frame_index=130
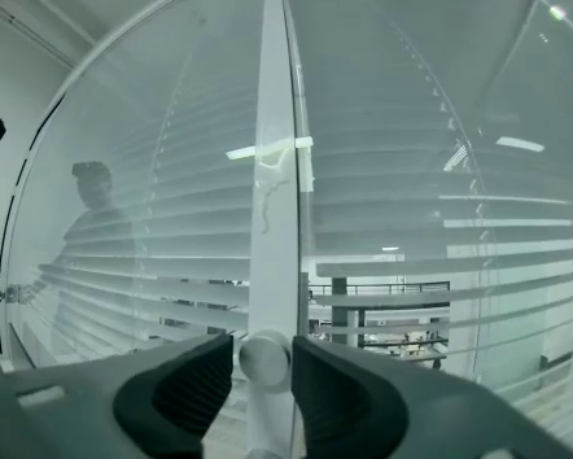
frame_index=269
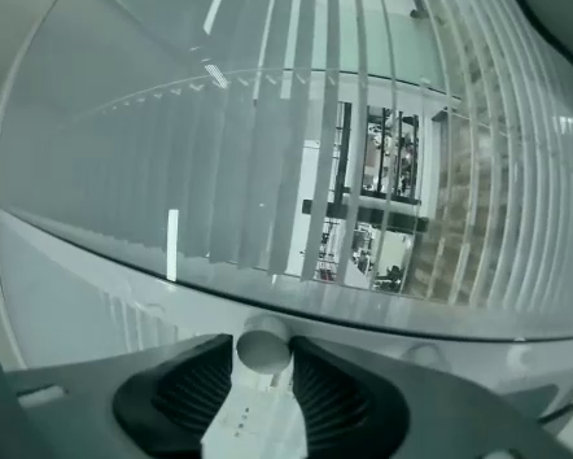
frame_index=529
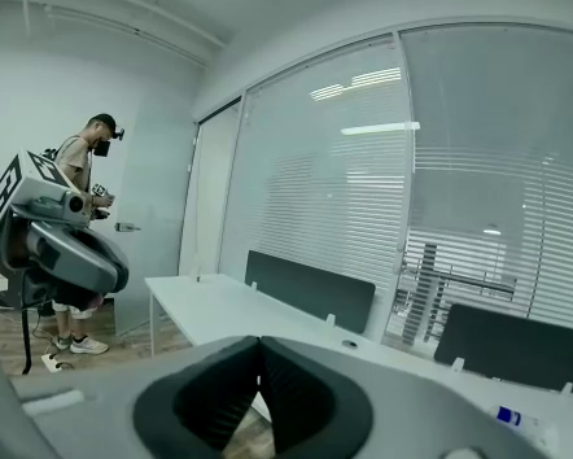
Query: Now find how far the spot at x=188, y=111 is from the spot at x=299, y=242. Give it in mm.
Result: Approximately 2380 mm.
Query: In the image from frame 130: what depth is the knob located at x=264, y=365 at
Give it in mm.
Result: Approximately 108 mm.
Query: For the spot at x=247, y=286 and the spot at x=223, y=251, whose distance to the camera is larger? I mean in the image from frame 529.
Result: The spot at x=223, y=251.
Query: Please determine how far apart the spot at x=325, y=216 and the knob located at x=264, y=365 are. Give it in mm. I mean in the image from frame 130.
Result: Approximately 114 mm.
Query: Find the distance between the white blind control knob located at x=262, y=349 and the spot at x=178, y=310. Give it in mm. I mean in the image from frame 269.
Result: Approximately 70 mm.
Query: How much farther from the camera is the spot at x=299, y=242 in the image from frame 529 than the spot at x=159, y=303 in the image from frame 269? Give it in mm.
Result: 945 mm.
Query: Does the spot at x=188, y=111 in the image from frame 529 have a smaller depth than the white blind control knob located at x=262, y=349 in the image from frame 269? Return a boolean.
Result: False
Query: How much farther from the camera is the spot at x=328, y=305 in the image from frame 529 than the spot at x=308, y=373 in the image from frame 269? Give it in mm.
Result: 802 mm.
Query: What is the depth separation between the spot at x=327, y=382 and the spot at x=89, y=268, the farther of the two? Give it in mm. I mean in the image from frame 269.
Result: Approximately 67 mm.
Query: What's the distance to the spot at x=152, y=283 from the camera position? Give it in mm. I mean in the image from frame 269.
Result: Approximately 123 mm.
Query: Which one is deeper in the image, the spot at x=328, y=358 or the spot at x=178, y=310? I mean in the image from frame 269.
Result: The spot at x=178, y=310.
